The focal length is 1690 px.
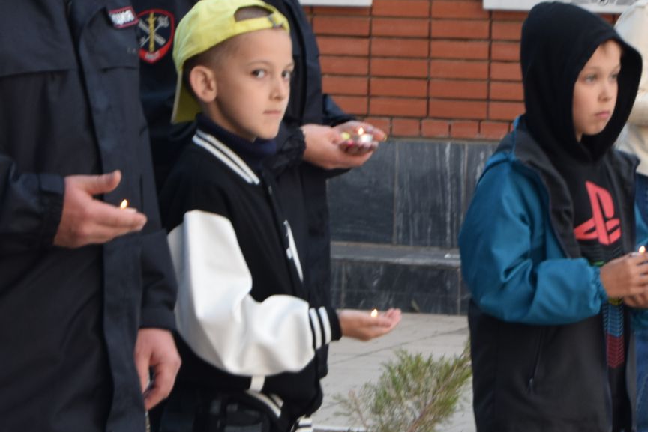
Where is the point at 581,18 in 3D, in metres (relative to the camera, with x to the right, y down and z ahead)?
(0.56, -0.43, 3.65)

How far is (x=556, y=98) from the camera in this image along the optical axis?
11.9ft

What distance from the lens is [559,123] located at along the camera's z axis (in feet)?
12.0

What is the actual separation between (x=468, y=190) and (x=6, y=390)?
20.6 ft

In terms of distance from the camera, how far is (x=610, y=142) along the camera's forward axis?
12.2 ft

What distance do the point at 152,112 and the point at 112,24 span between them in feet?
1.80

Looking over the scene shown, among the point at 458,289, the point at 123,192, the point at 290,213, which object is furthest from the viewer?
the point at 458,289

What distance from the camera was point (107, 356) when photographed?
9.40ft

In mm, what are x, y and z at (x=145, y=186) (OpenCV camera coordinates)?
(-317, -53, 3026)

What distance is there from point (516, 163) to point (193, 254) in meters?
0.81

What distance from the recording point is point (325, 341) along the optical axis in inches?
126

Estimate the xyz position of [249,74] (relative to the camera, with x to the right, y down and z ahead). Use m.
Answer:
(-0.14, -0.27, 3.25)

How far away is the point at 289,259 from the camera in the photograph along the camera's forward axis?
129 inches

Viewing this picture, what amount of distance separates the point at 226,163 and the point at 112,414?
582 millimetres

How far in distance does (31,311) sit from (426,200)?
6.30 meters

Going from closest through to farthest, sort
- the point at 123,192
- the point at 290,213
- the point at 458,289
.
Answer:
the point at 123,192 → the point at 290,213 → the point at 458,289

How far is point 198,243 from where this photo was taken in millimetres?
3171

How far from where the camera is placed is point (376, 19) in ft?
29.9

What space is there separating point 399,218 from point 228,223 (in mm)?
5957

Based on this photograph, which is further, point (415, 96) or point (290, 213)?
point (415, 96)

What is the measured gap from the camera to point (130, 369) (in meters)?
2.91

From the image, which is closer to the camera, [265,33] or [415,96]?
[265,33]
